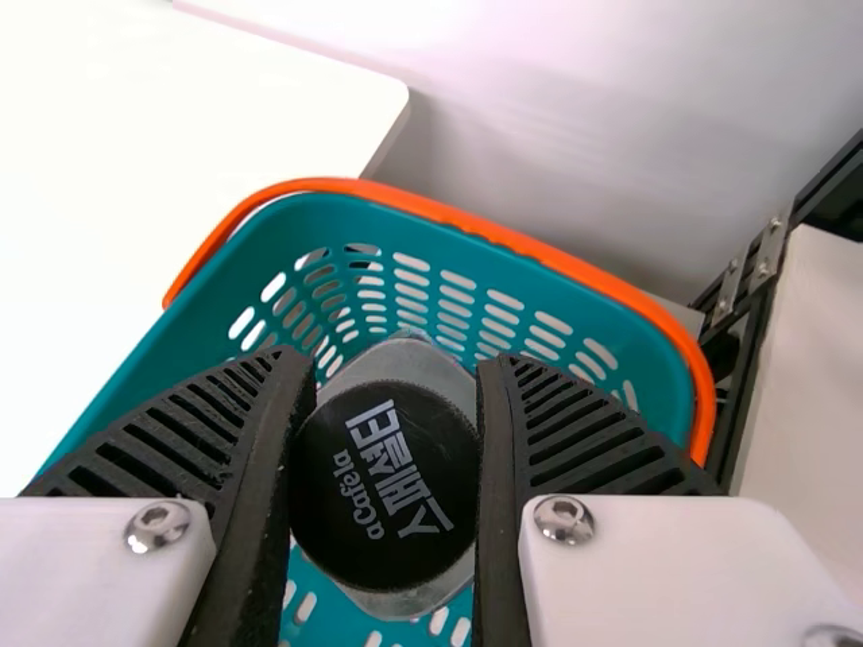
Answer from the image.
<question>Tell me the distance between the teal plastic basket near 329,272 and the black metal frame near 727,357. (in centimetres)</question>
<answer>29.8</answer>
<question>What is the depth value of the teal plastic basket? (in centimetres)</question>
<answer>37.3</answer>
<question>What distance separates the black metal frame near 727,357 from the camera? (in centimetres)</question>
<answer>38.7</answer>
